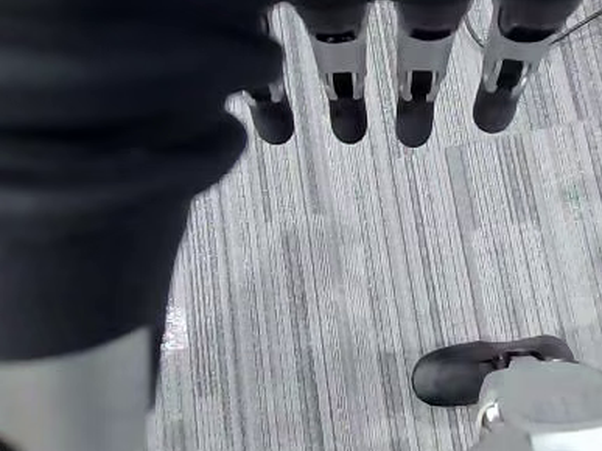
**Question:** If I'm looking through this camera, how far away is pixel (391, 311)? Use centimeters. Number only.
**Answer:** 61.5

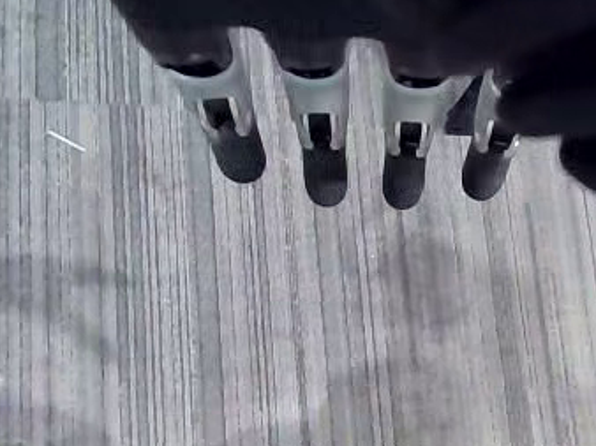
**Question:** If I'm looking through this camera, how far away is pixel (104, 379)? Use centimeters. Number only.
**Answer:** 62.1

